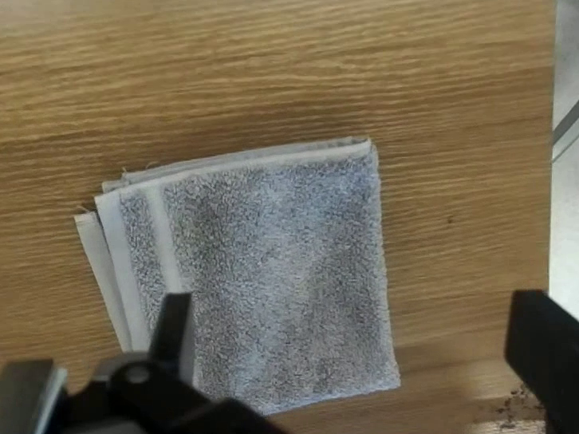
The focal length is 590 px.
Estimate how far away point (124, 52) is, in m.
0.331
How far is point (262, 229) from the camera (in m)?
0.347
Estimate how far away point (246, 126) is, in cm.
34.8
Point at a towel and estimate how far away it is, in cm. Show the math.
Location: (279, 256)
Edges: (108, 307), (384, 262)
Size in pixels = √((384 - 108)² + (307 - 262)²) = 280 px
Physical size ≈ 17.3 cm
Depth = focal length × physical size / size in pixels = 590 × 17.3 / 280 = 36.5 cm
